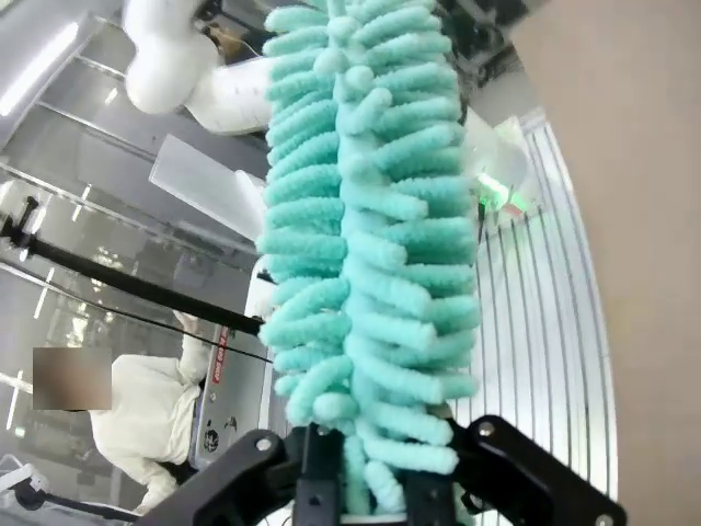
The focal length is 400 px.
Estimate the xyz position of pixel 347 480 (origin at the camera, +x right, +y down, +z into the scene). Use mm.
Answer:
(-1, 53, 90)

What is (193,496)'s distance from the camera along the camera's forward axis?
0.262 feet

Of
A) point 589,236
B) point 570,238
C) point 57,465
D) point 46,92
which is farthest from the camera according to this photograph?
point 46,92

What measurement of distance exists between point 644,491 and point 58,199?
2853mm

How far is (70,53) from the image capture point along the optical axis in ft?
7.203

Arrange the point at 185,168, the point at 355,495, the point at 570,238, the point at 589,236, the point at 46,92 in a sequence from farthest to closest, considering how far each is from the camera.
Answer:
1. the point at 46,92
2. the point at 185,168
3. the point at 570,238
4. the point at 589,236
5. the point at 355,495

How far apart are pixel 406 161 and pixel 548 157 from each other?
69.3cm

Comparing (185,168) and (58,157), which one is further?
(58,157)

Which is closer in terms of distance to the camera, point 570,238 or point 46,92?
point 570,238

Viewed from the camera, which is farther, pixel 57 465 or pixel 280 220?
pixel 57 465

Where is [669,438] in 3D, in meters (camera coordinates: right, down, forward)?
(0.303, 0.160, 0.260)

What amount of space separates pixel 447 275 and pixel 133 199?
9.140ft

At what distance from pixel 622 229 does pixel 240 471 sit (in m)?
0.460

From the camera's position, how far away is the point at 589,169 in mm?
437

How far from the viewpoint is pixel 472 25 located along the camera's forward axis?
6.000ft

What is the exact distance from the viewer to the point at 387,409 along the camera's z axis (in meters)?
0.097

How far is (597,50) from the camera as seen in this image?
0.459 meters

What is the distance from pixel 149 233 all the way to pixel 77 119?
1.048 meters

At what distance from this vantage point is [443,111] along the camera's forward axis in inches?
4.12

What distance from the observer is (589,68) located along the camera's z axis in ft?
1.532

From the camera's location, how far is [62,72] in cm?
215.2

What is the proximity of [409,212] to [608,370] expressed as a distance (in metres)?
0.526

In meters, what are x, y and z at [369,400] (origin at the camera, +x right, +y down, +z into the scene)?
(0.005, 0.034, 0.100)
